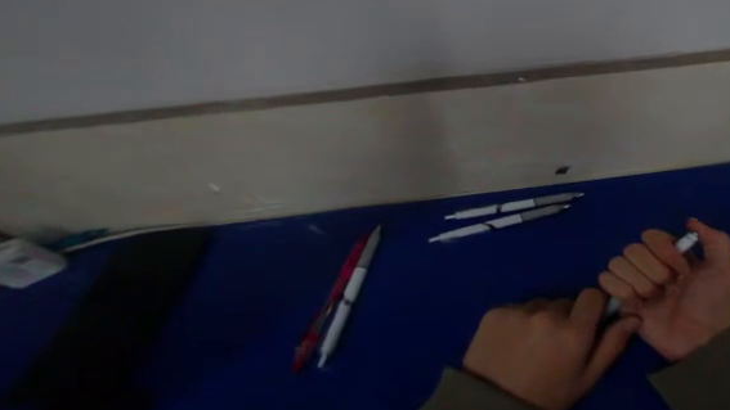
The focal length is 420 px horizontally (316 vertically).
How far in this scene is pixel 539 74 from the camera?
292mm

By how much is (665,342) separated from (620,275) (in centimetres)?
5.9

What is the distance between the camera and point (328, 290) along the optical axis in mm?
433

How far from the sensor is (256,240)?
50.2cm

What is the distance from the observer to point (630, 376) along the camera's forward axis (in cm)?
29.5

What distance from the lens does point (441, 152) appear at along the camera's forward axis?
398 millimetres

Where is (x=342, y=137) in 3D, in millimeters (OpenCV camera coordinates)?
(-22, -77, 385)

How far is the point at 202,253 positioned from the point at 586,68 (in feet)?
1.428

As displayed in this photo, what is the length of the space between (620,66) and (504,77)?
94 mm

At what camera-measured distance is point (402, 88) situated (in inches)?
12.91

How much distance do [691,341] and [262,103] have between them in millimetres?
389

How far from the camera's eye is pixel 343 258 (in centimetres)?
44.9

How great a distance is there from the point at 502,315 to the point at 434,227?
0.144m

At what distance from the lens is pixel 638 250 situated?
299 millimetres

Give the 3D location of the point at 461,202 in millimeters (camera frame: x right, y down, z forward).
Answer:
(97, 0, 447)

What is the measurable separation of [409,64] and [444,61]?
0.027 m

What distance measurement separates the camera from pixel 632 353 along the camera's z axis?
29.9cm

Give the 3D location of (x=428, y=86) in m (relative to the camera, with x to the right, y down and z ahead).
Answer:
(0.044, -0.121, 0.321)
